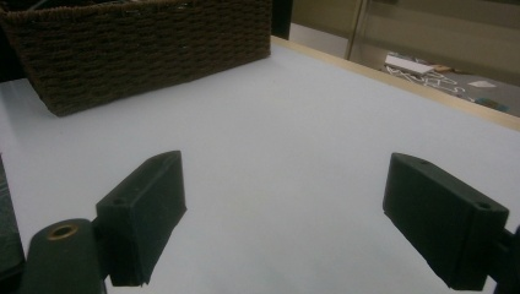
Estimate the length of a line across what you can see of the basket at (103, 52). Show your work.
Actual span ≈ 35.1 cm
Edge pixels: (20, 58), (261, 58)
Span in pixels = 261 - 20 = 241 px
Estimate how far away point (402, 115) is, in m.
0.364
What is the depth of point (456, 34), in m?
1.318
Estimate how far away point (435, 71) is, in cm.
216.2
